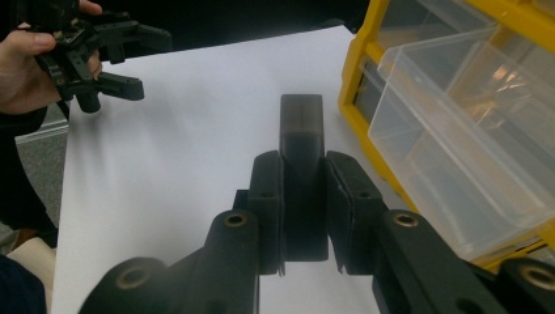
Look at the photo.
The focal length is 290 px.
The estimated distance from the dark block at (301, 157) to the surface at (295, 219) is 2.2 centimetres.
Depth comparison of the surface at (195, 145) and the dark block at (301, 157): the farther is the surface at (195, 145).
In terms of distance to the camera, between the surface at (295, 219) and the surface at (24, 54) the larger belongs to the surface at (24, 54).
The depth of the surface at (164, 90) is 43.5 centimetres.
